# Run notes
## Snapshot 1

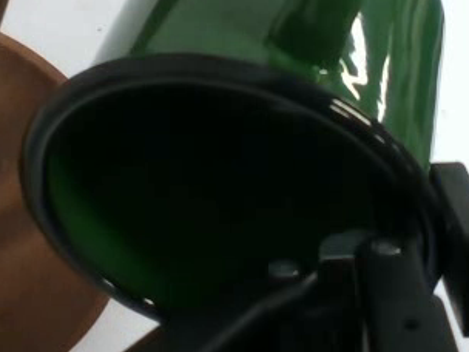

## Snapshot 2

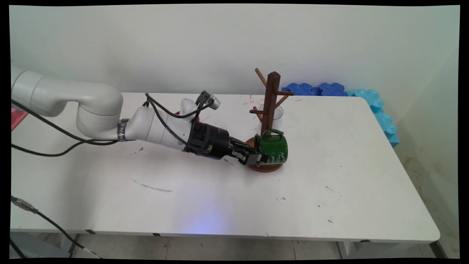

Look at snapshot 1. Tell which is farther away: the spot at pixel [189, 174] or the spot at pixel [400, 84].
spot at pixel [189, 174]
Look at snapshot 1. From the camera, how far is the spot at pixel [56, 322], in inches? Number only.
11.7
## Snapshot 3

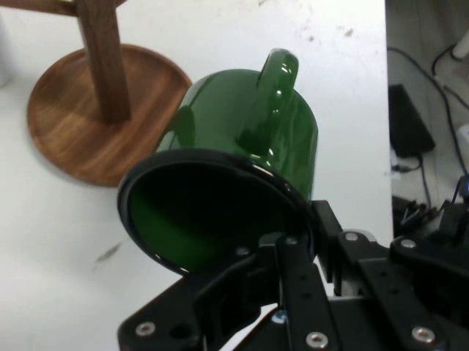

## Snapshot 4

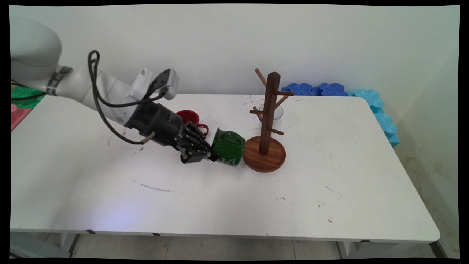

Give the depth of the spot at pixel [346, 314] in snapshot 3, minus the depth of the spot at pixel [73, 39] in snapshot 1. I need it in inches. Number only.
-10.2
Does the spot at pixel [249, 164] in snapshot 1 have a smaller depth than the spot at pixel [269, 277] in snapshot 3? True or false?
False
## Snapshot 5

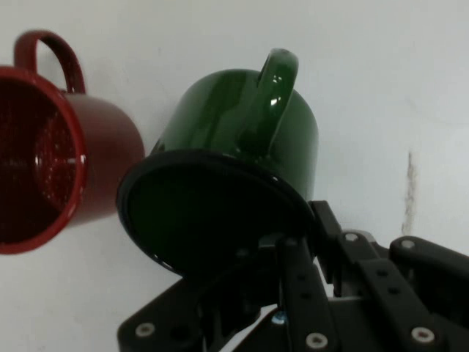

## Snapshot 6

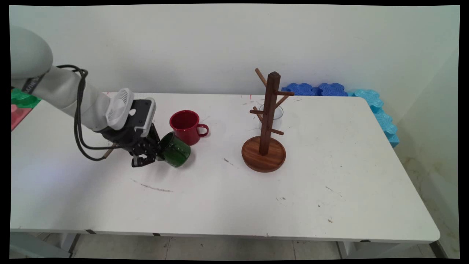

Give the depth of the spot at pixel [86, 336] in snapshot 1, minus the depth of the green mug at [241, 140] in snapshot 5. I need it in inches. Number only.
5.5
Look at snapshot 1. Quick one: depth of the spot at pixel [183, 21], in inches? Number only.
6.9
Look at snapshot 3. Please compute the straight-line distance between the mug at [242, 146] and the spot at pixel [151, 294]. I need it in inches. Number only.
8.3
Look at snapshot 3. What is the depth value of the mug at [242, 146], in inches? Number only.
6.7
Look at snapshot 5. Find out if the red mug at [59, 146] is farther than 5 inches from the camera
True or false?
True
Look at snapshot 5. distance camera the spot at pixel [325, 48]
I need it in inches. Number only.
11.0
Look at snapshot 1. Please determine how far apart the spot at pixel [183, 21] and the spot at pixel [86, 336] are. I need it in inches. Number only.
6.3
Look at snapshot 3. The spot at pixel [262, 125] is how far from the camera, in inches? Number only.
6.6
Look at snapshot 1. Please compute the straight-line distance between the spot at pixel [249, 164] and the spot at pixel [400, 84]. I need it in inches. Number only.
2.2
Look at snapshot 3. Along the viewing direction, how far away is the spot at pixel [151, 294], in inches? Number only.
13.5
